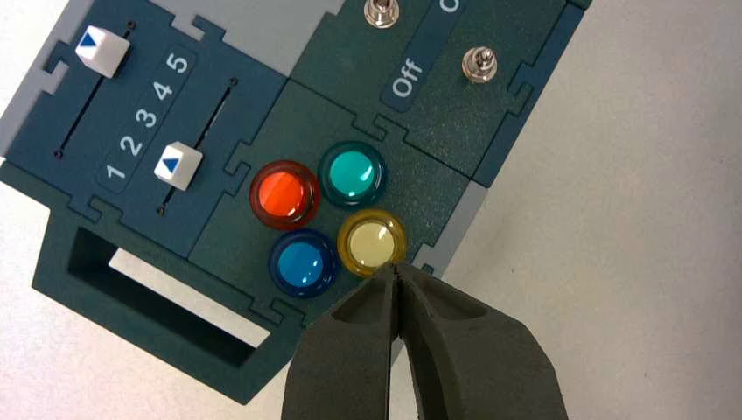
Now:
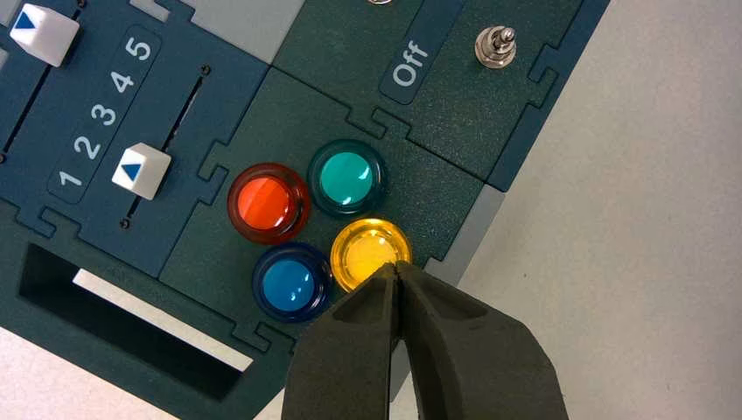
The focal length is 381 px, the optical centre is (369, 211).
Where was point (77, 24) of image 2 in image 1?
[128, 43]
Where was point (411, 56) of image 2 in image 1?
[408, 71]
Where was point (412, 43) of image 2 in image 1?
[409, 60]
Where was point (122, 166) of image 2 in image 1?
[163, 160]
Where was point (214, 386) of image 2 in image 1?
[234, 353]
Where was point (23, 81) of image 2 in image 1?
[79, 89]
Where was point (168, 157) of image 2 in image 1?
[200, 154]
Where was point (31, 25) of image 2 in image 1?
[93, 43]
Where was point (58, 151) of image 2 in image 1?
[106, 148]
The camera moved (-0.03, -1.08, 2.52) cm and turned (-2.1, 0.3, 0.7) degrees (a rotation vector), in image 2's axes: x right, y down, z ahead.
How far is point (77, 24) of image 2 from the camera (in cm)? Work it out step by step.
Match in image 1: (128, 43)
Lens distortion: small
Without the rotation = (128, 43) rotated by (2.1, -0.3, -0.7) degrees = (119, 28)
Disparity in x = 119 - 77 = 42 px
Pixels from centre = 119 - 369 = -250 px
Depth = (focal length * move right - pixels from centre * move ahead) / disparity = (381 * (-0.03) - (-250) * 2.52) / 42 = (-11.43 - (-630)) / 42 = 618.57 / 42 = 14.7 cm
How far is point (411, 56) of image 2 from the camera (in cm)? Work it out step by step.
Match in image 1: (408, 71)
Lens distortion: small
Without the rotation = (408, 71) rotated by (2.1, -0.3, -0.7) degrees = (405, 55)
Disparity in x = 405 - 411 = -6 px, too small to triangulate
Estimated depth: about 15.5 cm
